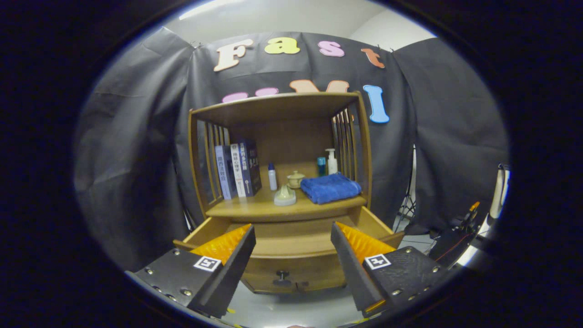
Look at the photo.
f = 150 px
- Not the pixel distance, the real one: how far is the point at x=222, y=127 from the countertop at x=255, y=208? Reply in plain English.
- As the crow flies, the point at x=222, y=127 to the countertop at x=255, y=208 is 18.4 in.
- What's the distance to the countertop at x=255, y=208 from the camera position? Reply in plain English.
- Along the camera's viewing axis, the countertop at x=255, y=208 is 18.2 in out.
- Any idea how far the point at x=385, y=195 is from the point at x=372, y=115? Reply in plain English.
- The distance of the point at x=385, y=195 from the point at x=372, y=115 is about 24.1 in.
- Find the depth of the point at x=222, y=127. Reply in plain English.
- The point at x=222, y=127 has a depth from the camera of 24.7 in.
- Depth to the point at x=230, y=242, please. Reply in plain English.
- From the lens, the point at x=230, y=242 is about 4.0 in away.
